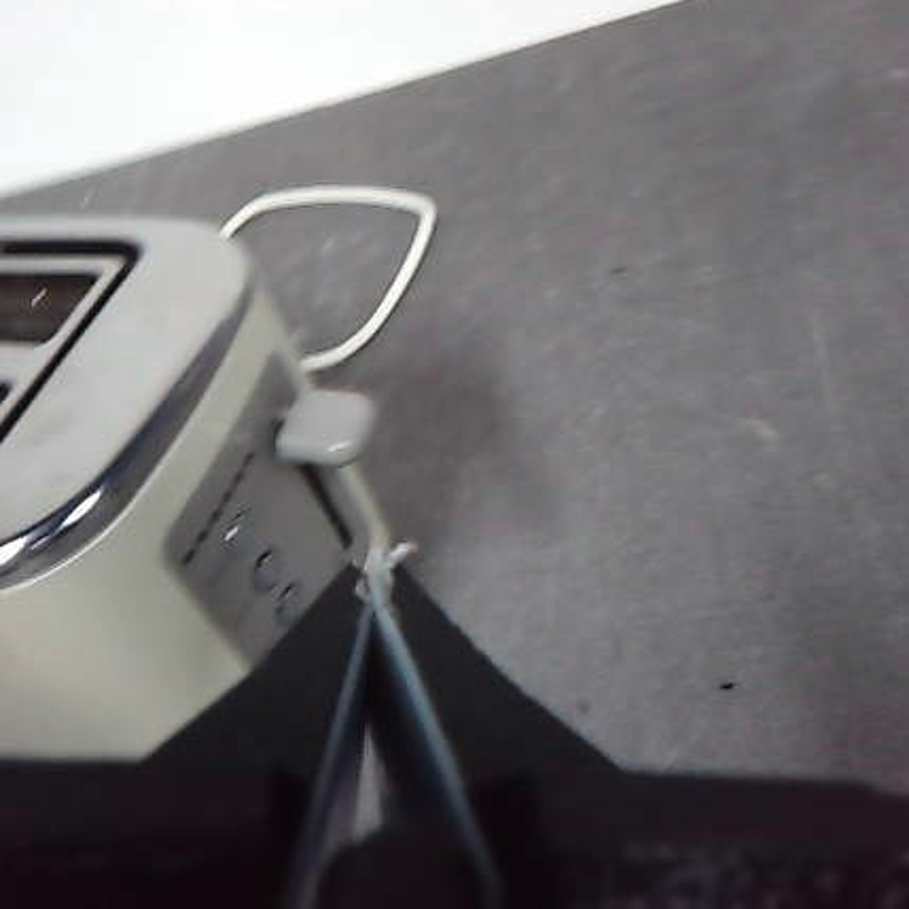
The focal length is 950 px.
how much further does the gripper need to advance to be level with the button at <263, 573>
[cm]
~15.5 cm
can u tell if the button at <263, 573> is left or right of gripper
Left
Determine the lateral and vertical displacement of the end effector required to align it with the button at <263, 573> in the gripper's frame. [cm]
4.1 cm left, 9.4 cm down
